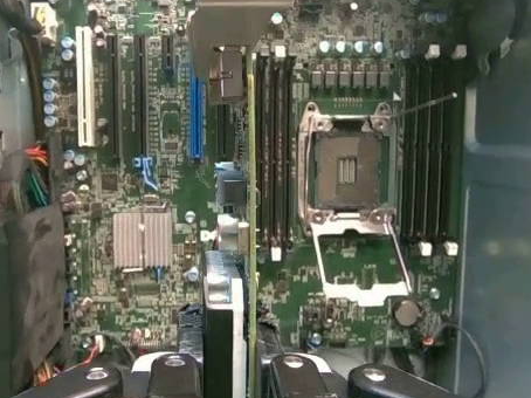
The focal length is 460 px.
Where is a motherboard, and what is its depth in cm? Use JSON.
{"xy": [359, 68], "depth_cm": 34.9}
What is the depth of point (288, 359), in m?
0.110
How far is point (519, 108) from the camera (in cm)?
29.8
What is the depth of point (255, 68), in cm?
33.5
